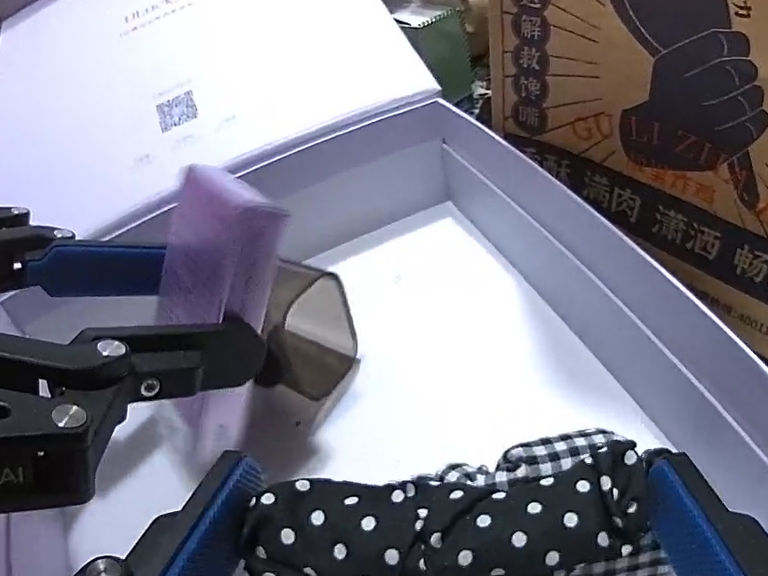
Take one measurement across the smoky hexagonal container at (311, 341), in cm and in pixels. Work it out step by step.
Real size ≈ 4.5 cm
Opposite edges: (301, 396), (324, 271)
Size in the image = √((324 - 301)² + (396 - 271)²) = 127 px
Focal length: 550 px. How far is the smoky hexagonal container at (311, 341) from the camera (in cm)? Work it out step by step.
Depth = focal length · real size / size in the image = 550 · 4.5 / 127 = 19.5 cm
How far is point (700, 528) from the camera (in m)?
0.082
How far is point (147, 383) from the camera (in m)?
0.111
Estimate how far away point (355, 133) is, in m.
0.220
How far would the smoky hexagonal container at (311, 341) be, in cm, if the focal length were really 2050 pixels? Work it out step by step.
Depth = focal length · real size / size in the image = 2050 · 4.5 / 127 = 72.6 cm
